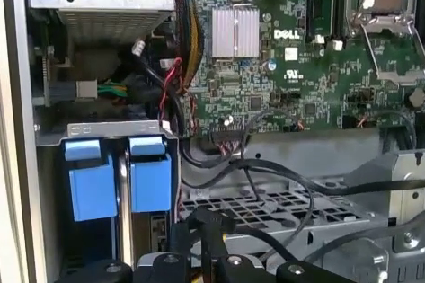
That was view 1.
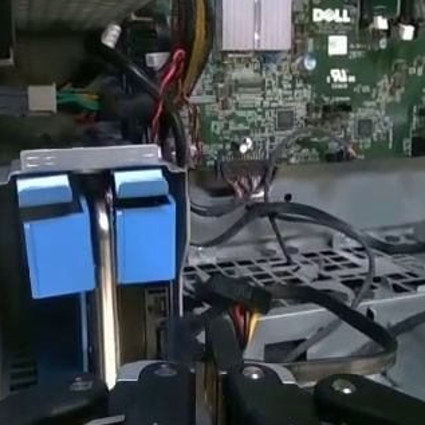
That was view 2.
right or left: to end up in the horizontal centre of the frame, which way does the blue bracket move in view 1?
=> right
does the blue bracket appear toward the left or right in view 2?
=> left
